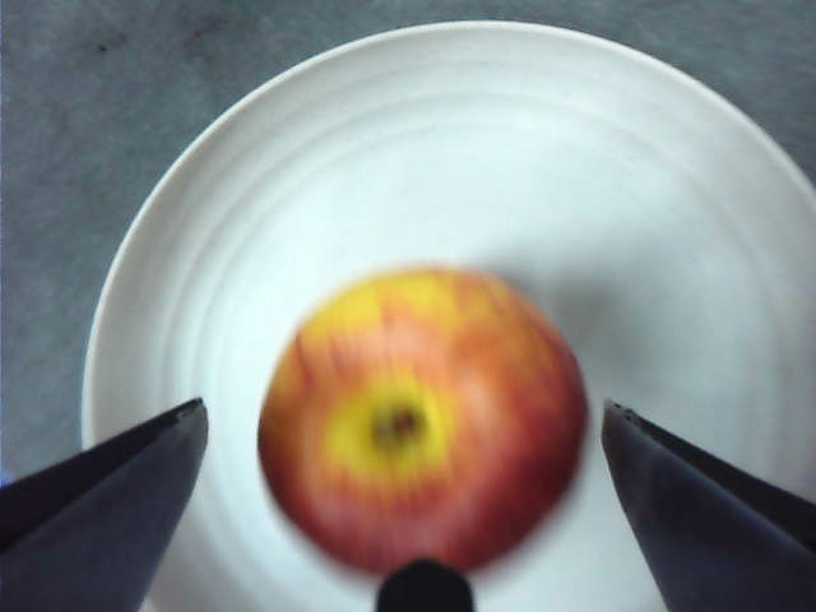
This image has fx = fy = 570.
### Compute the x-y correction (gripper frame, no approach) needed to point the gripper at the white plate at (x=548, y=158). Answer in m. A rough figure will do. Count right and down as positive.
(0.04, -0.05)

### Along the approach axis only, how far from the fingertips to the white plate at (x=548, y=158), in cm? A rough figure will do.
6

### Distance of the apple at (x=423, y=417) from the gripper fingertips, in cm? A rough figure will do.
3

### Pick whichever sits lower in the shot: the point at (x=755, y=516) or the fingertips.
the point at (x=755, y=516)

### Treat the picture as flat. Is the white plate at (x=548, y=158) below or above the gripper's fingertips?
above

